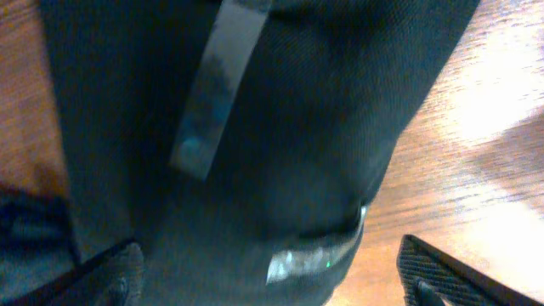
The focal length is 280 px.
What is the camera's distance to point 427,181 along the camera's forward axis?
0.501ft

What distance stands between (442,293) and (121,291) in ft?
0.301

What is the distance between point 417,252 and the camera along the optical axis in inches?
3.28

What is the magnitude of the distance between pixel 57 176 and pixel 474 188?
24.0 cm

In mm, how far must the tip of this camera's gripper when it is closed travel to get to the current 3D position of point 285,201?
18

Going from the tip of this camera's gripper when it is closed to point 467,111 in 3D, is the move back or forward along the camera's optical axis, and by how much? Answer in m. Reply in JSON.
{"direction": "forward", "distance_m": 0.034}

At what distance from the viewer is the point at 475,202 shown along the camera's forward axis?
6.26 inches

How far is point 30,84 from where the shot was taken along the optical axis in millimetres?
131

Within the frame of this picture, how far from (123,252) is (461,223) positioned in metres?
0.183

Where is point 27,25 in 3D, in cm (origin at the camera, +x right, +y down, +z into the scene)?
(-10.5, -5.5, 11.7)

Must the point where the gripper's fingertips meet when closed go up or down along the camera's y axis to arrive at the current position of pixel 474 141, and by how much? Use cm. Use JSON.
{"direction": "up", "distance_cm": 4.0}

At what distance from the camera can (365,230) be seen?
175 millimetres

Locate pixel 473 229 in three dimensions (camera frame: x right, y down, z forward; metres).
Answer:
(0.126, 0.047, 0.171)

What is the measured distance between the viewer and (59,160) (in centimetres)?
15.4

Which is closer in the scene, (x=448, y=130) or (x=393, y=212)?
(x=448, y=130)

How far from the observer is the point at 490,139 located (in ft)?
0.449

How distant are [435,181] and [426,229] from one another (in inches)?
1.49

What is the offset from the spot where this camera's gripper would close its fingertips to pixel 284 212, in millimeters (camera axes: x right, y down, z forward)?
(5, -12, 7)

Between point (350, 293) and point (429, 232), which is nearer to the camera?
point (429, 232)

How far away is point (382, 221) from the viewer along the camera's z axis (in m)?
0.170

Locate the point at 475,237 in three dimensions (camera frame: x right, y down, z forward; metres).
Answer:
(0.129, 0.053, 0.174)

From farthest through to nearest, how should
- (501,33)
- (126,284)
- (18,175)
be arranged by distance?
(18,175) > (501,33) > (126,284)

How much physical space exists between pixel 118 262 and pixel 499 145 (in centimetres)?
17.4

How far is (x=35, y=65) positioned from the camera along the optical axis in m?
0.126

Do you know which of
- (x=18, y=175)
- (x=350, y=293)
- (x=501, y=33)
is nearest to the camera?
(x=501, y=33)

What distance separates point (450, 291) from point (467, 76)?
9.6 cm

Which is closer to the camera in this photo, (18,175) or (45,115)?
(45,115)
